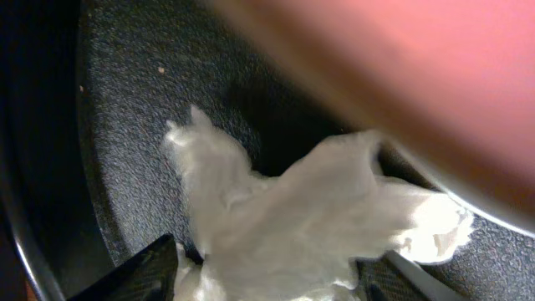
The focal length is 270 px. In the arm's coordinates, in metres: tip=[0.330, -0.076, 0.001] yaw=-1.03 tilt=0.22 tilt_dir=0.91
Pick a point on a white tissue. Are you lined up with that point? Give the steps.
White tissue: pixel (282, 227)
Where the gripper would land: (266, 247)
Error right in the picture ≈ 0.006 m
Error up in the picture ≈ 0.014 m
Picture right, in the arm's axes = (cos(yaw), sin(yaw)) = (cos(-1.03), sin(-1.03)) = (0.515, -0.857)
Picture up, in the arm's axes = (-sin(yaw), cos(yaw)) = (0.857, 0.515)
Move = error right · picture right + error up · picture up = 0.006 · (0.515, -0.857) + 0.014 · (0.857, 0.515) = (0.015, 0.002) m
Goal = tip + move = (0.330, -0.076) + (0.015, 0.002) = (0.345, -0.074) m
Distance to move = √(0.015² + 0.002²) = 0.015 m
Lined up (within 0.02 m)? 0.015 < 0.02, so yes
